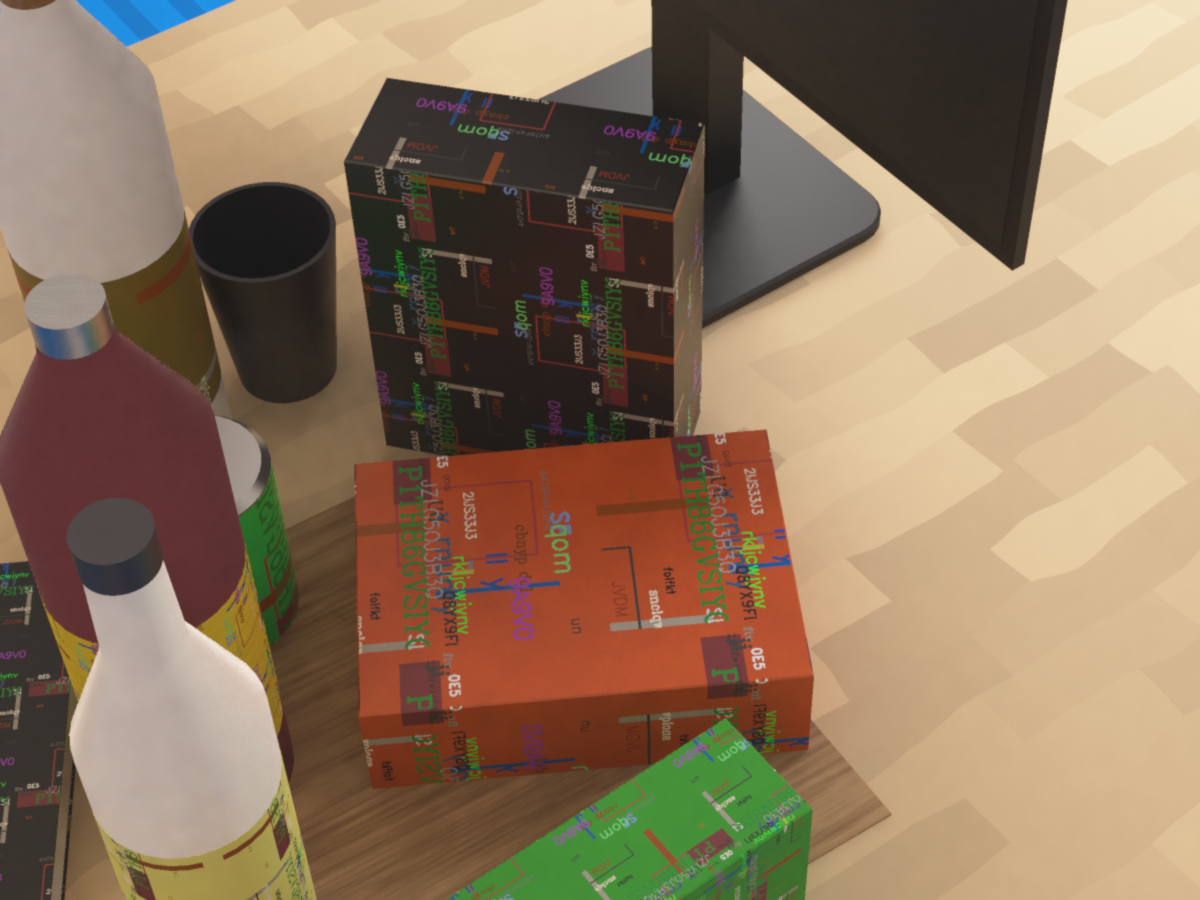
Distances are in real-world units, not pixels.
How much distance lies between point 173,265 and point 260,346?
0.103 meters

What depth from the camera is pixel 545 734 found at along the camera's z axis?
998mm

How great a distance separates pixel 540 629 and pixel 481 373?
16.2cm

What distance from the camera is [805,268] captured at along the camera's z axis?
48.97 inches

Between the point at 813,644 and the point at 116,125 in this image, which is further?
the point at 813,644

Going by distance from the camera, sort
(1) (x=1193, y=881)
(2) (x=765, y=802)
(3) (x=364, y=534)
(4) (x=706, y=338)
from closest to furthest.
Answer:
1. (2) (x=765, y=802)
2. (1) (x=1193, y=881)
3. (3) (x=364, y=534)
4. (4) (x=706, y=338)

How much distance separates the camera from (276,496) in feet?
3.378

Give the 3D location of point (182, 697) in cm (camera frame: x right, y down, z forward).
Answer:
(-15.2, 9.0, 78.3)

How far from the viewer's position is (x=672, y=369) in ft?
3.495

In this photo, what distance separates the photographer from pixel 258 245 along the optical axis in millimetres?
1181

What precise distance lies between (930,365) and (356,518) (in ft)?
1.136

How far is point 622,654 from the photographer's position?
3.258ft

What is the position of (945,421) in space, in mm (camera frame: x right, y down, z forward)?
(188, -16, 1169)

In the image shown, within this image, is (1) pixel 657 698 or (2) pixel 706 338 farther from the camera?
(2) pixel 706 338

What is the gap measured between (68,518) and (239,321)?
1.059ft

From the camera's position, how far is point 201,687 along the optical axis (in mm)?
788

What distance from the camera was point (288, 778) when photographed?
3.351 feet
